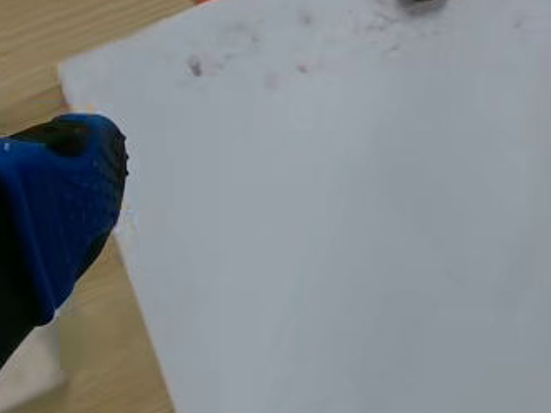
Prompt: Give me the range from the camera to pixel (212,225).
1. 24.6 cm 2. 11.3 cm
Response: 1

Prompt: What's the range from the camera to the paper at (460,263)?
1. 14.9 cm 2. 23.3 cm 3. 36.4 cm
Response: 2

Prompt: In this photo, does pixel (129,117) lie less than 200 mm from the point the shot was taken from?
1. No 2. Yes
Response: 1

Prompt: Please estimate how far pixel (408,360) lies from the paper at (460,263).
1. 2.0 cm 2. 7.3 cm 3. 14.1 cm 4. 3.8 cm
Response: 4

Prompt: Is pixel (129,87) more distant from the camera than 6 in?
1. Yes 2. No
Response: 1

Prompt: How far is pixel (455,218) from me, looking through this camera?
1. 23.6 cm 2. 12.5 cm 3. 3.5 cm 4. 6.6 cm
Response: 1

